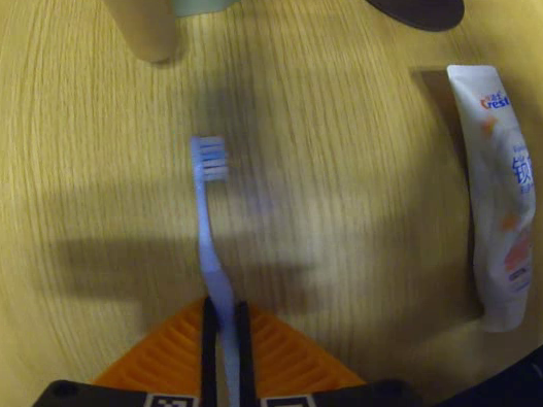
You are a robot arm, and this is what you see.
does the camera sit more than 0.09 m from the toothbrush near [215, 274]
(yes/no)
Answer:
yes
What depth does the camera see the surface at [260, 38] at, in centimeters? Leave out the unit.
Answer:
16.6
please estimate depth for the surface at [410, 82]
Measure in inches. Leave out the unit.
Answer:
7.1
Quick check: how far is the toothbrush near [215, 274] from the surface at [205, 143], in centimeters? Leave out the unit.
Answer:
7.3
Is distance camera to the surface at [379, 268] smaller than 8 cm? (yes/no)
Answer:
no
